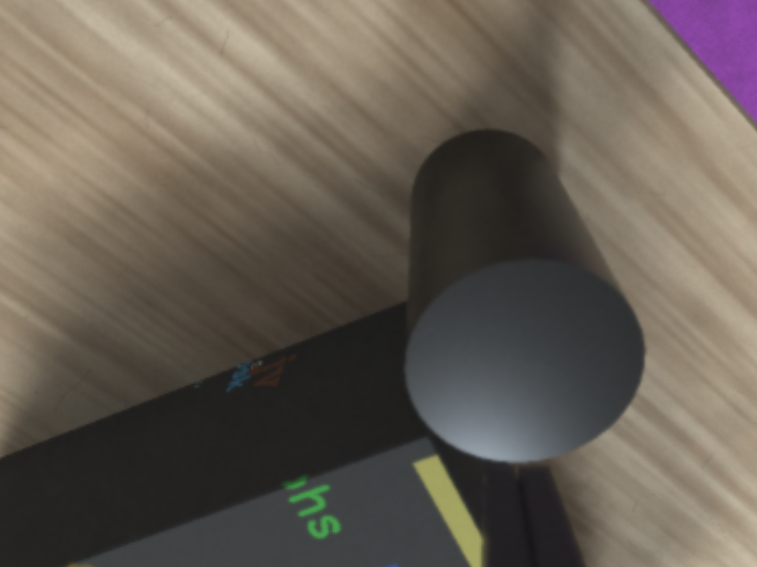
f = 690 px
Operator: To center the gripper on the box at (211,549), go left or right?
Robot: left
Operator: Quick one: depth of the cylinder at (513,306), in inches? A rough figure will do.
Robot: 5
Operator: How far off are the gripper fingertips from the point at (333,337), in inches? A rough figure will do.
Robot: 6
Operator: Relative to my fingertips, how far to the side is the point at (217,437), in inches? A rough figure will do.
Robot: left: 3
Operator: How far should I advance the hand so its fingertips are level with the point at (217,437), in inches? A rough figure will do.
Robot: 4
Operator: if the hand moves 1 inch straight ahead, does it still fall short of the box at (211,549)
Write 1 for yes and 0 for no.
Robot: 1
